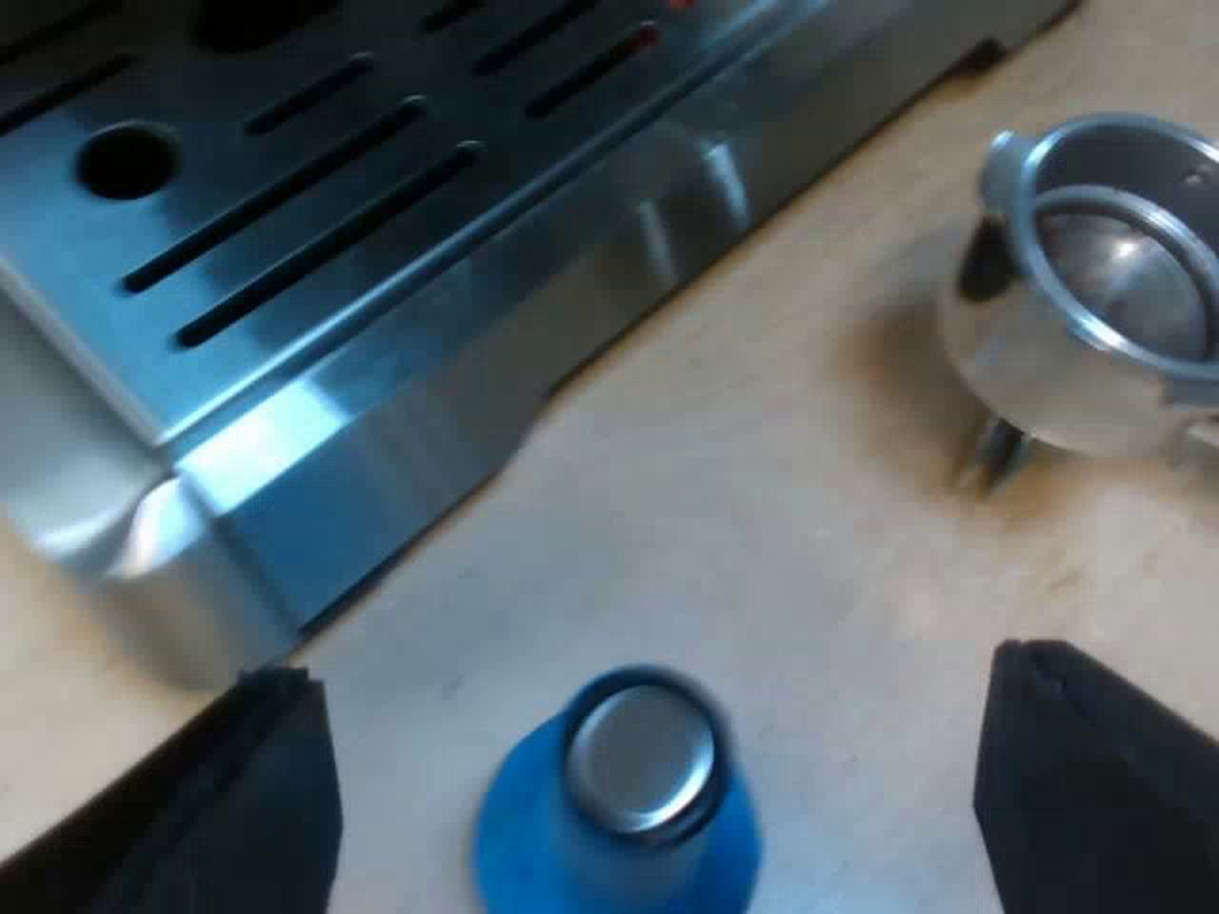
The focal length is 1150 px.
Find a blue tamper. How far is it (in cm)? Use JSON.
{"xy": [616, 810], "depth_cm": 14.8}
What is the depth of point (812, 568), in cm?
24.3
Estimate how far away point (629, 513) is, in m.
0.247
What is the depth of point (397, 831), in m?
0.212
